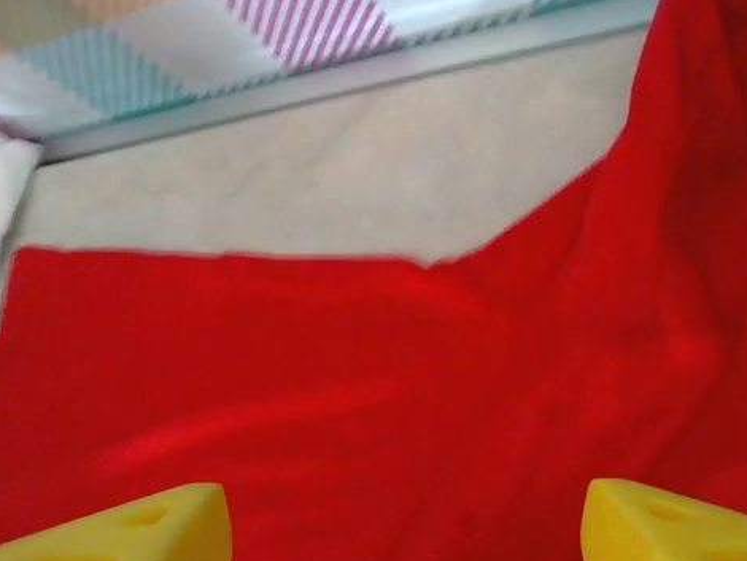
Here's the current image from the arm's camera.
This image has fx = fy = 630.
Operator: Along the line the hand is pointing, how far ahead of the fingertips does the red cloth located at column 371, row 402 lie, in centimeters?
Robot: 20.2
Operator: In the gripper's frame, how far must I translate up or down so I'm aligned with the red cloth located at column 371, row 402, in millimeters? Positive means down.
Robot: 134
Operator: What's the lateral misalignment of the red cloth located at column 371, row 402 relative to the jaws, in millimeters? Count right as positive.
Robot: -15
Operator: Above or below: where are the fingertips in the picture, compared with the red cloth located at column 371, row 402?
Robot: below
